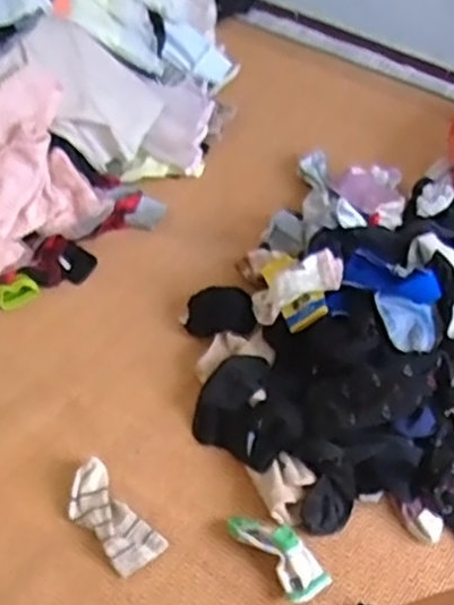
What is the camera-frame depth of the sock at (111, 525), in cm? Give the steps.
Opposite edges: (76, 469), (152, 561)
Actual size across the view ~ 14.7 cm
Size in the image = sqrt((152 - 76)**2 + (561 - 469)**2) = 119 px
Focal length ~ 730 px
Distance from the camera = focal length * actual size / size in the image = 730 * 14.7 / 119 = 90.2 cm
